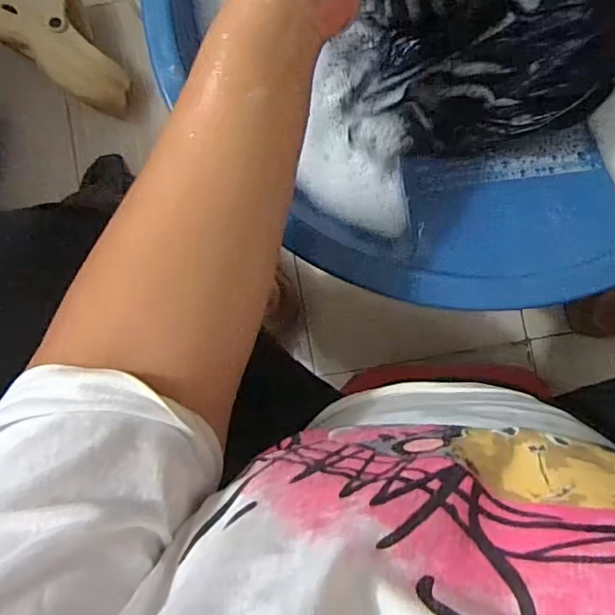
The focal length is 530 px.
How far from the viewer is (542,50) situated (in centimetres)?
30.0

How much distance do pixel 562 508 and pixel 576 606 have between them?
0.102 feet

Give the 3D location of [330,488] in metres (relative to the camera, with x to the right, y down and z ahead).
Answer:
(0.011, 0.066, 0.216)

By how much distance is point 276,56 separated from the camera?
253 millimetres

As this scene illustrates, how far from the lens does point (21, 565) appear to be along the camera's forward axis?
0.198 meters

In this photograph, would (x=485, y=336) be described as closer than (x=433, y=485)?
No

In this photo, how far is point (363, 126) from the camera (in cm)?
40.1

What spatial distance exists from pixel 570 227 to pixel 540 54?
128mm

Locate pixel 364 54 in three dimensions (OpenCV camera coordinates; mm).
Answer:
(48, -214, 415)

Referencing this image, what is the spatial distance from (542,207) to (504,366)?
410 mm

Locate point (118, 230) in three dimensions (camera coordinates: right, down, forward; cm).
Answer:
(-8.7, -4.0, 26.4)

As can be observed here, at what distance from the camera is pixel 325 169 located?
425 millimetres

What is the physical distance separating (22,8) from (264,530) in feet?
2.542

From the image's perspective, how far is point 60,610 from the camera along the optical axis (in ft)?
0.651

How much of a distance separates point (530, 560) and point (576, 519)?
2.2 cm

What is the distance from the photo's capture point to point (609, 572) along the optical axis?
0.182 m

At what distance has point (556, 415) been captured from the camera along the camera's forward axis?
1.081 ft

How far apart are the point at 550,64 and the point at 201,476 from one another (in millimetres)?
305

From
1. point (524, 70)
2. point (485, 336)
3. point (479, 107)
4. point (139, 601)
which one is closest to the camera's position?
point (139, 601)

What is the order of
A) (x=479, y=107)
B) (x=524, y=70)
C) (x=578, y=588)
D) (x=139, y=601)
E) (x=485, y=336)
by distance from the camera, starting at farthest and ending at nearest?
1. (x=485, y=336)
2. (x=479, y=107)
3. (x=524, y=70)
4. (x=139, y=601)
5. (x=578, y=588)

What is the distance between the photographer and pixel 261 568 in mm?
190

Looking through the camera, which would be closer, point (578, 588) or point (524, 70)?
point (578, 588)

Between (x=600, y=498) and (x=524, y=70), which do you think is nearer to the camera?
(x=600, y=498)
